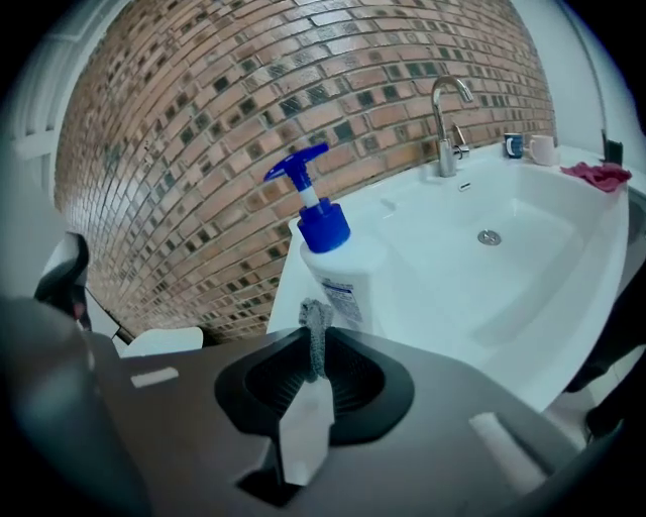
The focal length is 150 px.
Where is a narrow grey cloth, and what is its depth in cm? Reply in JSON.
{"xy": [315, 316], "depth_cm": 10.6}
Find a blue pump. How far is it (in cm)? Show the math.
Location: (324, 226)
Opposite edges: (293, 154), (323, 251)
Size in the image = √((323 - 293)² + (251 - 154)²) = 102 px
Physical size ≈ 5.6 cm
Distance = focal length · physical size / size in the image = 150 · 5.6 / 102 = 8.2 cm
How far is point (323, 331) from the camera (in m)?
0.10
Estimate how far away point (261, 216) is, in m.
0.45
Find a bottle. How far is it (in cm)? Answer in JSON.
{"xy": [346, 261], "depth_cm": 8.4}
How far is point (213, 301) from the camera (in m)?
0.66
